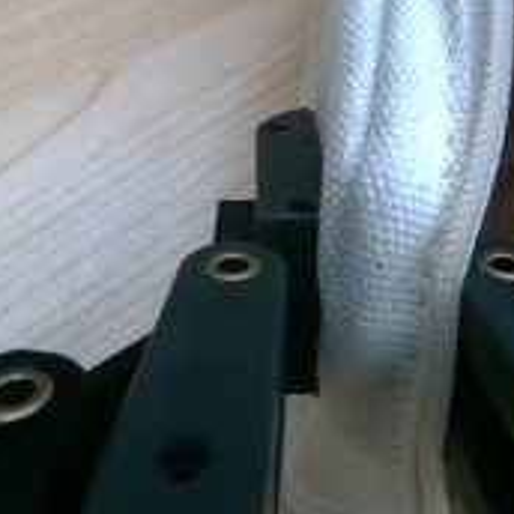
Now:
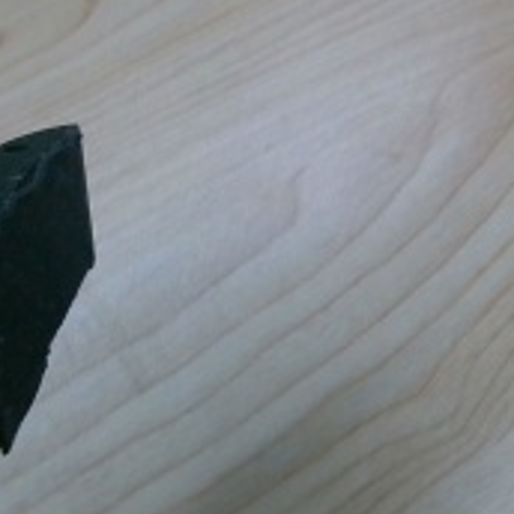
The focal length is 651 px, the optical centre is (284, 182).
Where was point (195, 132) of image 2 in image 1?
hidden
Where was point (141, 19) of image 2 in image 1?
out of view
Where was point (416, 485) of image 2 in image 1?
out of view
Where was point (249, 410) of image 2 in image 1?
out of view
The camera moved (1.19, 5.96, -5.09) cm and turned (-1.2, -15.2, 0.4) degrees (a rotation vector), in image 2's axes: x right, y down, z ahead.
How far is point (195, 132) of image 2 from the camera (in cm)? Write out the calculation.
Same point in image 1: hidden, so can't triangulate
Depth ≈ 19.2 cm
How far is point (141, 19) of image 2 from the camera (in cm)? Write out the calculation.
Same point in image 1: out of view, so can't triangulate
Depth ≈ 21.5 cm
